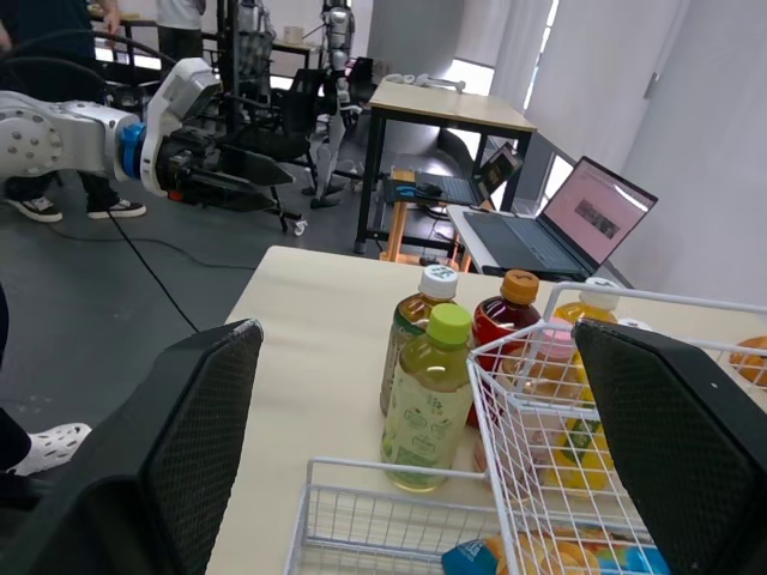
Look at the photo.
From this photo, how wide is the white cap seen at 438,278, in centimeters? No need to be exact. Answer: 3
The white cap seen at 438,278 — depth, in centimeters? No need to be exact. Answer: 38
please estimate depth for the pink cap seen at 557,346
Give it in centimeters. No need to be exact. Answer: 33
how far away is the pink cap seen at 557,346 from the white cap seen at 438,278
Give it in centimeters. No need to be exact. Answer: 10
